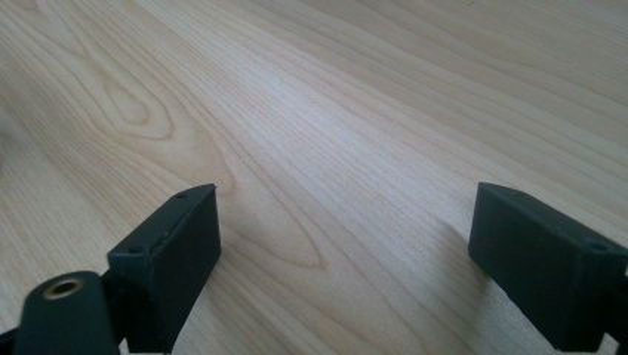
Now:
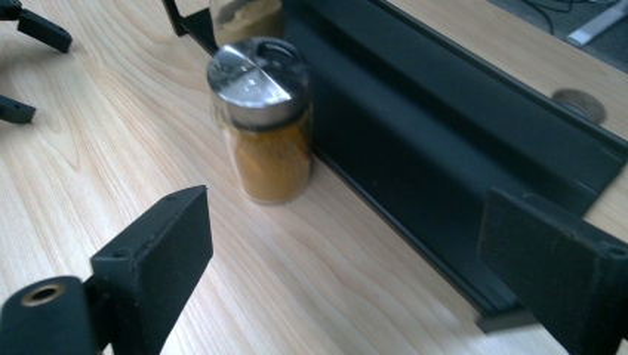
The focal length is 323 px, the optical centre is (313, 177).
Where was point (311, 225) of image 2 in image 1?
out of view
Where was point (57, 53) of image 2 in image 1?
out of view
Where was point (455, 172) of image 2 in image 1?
out of view
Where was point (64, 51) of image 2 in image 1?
out of view
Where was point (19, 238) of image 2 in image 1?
out of view
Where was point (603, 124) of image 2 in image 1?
out of view
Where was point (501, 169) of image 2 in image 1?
out of view
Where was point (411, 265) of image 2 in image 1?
out of view
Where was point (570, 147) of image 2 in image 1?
out of view
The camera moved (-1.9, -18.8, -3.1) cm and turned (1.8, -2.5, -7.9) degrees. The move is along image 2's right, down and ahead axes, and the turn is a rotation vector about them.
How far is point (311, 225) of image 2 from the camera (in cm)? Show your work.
Same point in image 1: out of view, so can't triangulate
Depth ≈ 24.2 cm
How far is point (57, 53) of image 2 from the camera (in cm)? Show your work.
Same point in image 1: out of view, so can't triangulate
Depth ≈ 33.6 cm
